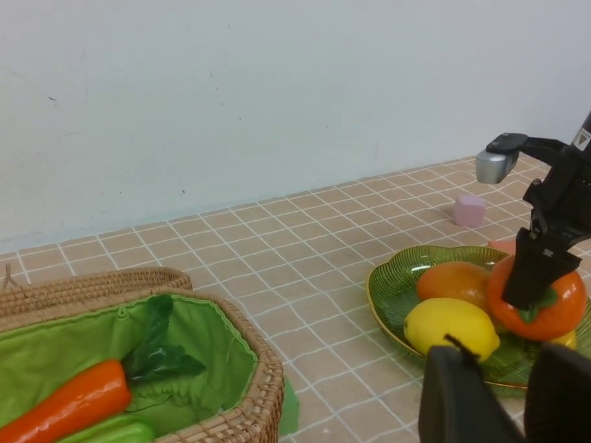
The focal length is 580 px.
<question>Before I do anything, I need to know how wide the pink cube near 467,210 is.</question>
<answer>1.8 inches</answer>
